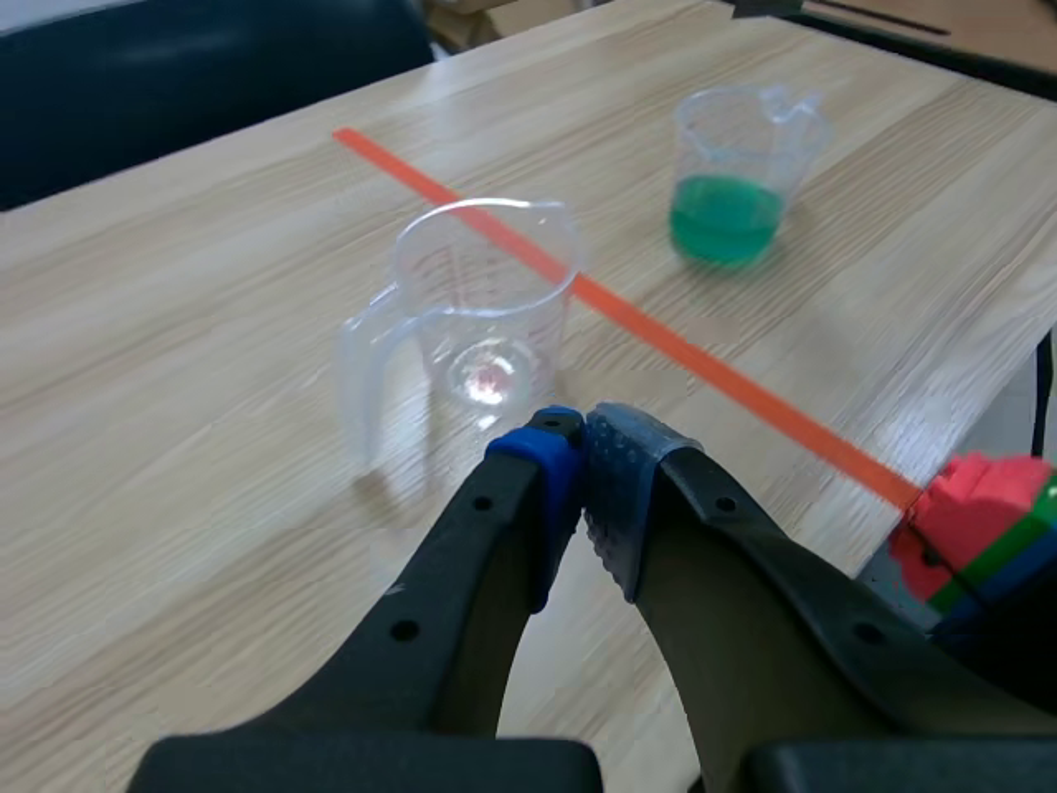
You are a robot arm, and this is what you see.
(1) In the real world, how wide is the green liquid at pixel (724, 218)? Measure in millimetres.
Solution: about 72 mm
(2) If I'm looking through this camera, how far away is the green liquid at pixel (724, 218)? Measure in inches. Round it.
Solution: about 17 in
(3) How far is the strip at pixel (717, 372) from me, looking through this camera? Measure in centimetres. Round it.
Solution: about 38 cm
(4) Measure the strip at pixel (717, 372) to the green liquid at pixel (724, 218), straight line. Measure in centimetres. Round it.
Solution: about 11 cm
